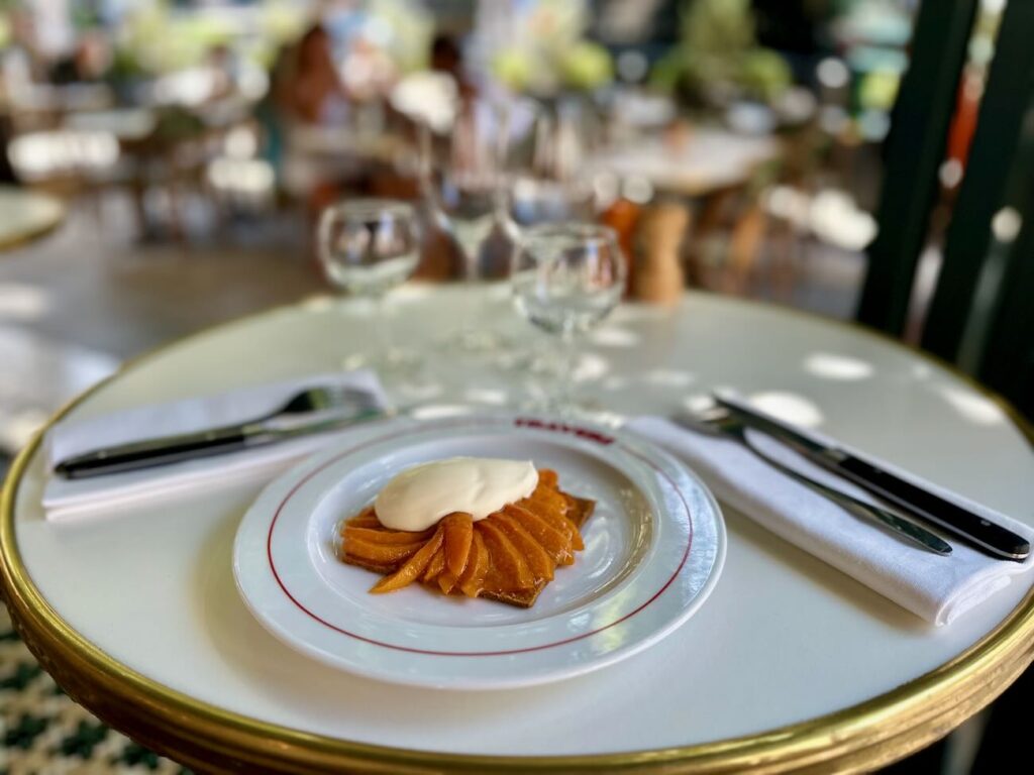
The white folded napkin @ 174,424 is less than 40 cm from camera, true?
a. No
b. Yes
a
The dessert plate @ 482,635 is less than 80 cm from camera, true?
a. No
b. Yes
b
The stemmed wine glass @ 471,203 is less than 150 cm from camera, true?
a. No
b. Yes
b
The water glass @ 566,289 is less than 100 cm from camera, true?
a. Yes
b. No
a
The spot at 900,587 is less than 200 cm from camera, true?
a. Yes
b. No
a
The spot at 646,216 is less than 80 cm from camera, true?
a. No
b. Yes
a
